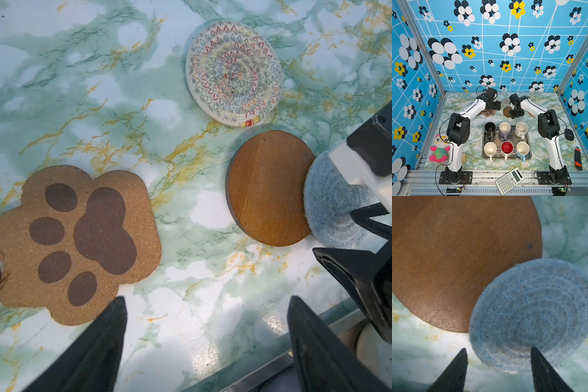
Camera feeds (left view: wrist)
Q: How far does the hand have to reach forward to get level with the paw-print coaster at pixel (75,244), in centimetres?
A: 7.7
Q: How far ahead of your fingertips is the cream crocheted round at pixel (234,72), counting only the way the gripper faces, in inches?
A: 7.5
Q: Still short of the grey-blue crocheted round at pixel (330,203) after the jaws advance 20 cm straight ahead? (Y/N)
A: N.
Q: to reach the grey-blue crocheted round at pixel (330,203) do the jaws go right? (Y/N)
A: Y.
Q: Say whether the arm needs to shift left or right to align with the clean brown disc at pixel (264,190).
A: right
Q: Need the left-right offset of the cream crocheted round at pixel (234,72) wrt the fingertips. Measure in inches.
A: 1.3 to the right
